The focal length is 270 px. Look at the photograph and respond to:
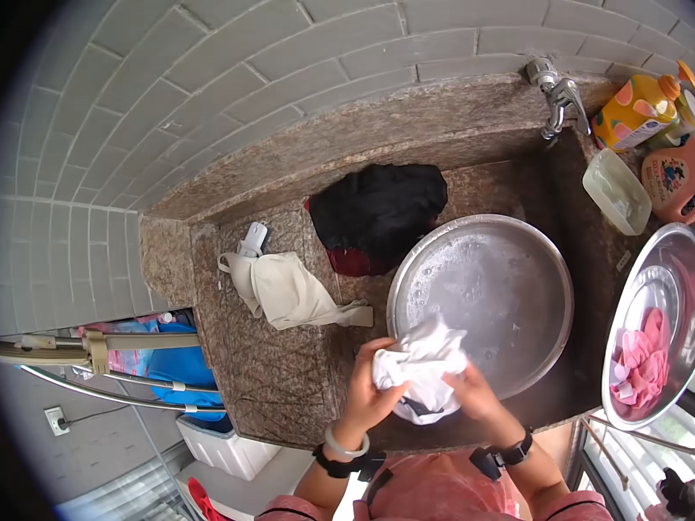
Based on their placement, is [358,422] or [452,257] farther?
[452,257]

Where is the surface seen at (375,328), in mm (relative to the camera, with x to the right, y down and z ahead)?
(67, 165, 634)

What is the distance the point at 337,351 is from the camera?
22.66 inches

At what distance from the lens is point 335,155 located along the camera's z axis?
0.425m

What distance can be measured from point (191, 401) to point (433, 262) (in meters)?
0.793

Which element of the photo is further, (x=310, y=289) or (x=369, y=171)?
(x=310, y=289)

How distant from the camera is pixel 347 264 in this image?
0.648 metres

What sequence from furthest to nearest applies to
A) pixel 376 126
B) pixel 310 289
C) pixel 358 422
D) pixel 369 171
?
pixel 310 289 → pixel 369 171 → pixel 376 126 → pixel 358 422

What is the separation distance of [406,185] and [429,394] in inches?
14.52

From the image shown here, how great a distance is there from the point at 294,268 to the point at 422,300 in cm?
28.0

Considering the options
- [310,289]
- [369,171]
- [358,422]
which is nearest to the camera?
[358,422]

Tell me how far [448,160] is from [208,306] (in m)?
0.659

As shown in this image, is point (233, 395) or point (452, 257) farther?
point (233, 395)

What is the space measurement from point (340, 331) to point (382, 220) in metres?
0.275

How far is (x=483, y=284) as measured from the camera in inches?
19.97

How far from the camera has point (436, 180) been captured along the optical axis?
526 millimetres

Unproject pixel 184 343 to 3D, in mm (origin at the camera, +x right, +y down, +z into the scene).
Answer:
(-445, 222, 597)

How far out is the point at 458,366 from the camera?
0.331 metres

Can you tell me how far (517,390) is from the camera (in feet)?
1.326

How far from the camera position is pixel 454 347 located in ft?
1.093

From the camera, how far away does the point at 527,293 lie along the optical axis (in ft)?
1.525

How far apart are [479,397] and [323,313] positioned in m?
0.343

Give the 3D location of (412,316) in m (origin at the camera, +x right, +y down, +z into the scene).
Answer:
(0.140, 0.122, 0.555)
